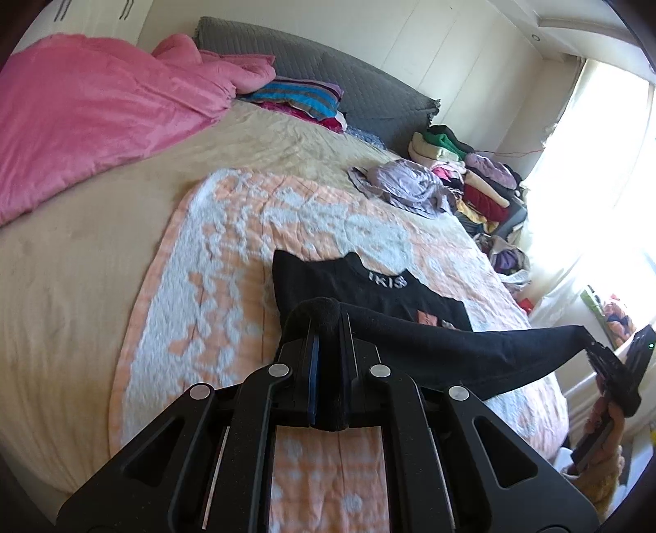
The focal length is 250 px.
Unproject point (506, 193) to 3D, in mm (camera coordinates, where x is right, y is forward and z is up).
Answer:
(1477, 1651, 563)

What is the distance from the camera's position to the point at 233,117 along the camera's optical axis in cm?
94.4

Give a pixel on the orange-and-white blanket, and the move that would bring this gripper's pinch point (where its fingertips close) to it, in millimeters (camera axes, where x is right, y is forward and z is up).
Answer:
(230, 263), offset (-132, 197, 33)

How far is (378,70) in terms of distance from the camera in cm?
165.4

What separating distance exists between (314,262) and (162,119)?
1.721 ft

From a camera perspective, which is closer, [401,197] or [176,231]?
[176,231]

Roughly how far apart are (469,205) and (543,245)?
0.735 meters

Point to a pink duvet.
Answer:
(82,115)

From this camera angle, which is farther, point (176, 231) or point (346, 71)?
point (346, 71)

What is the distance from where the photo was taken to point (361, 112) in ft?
5.705

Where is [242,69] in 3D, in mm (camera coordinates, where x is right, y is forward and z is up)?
(-482, 1063, 1085)

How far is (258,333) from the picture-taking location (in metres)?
0.271

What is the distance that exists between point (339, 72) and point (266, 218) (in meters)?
1.787

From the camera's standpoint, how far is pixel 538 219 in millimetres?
1528

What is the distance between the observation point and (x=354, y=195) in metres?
0.694

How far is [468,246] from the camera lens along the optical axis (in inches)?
35.02

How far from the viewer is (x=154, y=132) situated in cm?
43.9

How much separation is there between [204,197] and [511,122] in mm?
3065
